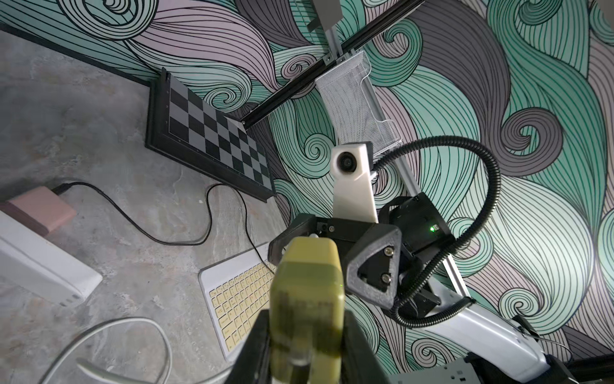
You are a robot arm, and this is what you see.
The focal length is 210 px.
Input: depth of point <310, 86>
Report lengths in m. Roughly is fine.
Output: 0.74 metres
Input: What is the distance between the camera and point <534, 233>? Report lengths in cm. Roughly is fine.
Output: 58 centimetres
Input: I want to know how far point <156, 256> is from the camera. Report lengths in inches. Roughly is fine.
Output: 13 inches
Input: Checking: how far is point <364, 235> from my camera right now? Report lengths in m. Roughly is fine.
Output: 0.18 metres
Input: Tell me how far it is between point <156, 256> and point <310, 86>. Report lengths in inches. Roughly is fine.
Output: 26 inches
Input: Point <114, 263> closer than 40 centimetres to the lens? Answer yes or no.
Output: yes
